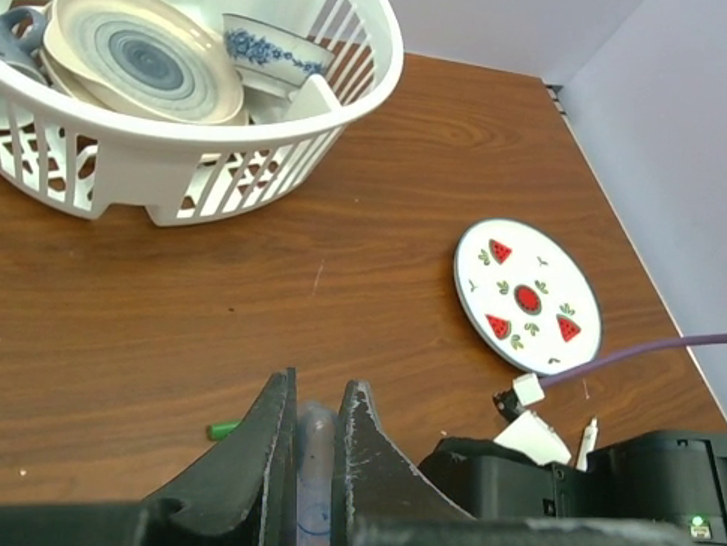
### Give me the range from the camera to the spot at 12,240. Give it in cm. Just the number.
46.9

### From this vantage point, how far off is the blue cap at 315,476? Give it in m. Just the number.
0.117

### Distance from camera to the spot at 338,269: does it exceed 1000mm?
no

